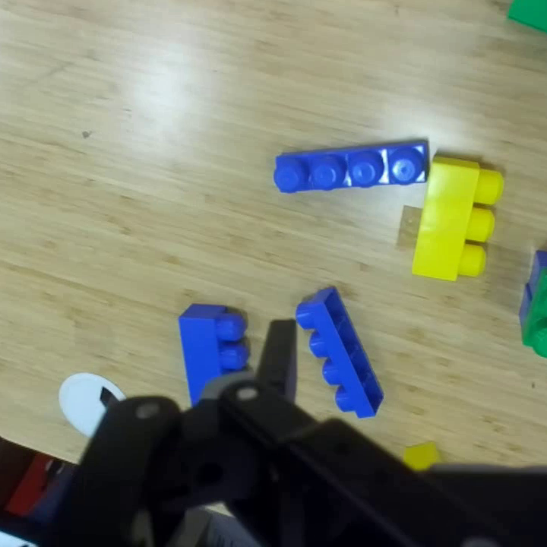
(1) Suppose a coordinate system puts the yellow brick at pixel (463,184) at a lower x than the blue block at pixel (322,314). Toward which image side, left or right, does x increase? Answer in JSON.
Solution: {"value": "left"}
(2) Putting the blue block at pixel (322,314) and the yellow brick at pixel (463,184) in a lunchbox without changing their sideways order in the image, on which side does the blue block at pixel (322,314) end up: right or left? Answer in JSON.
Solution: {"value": "left"}
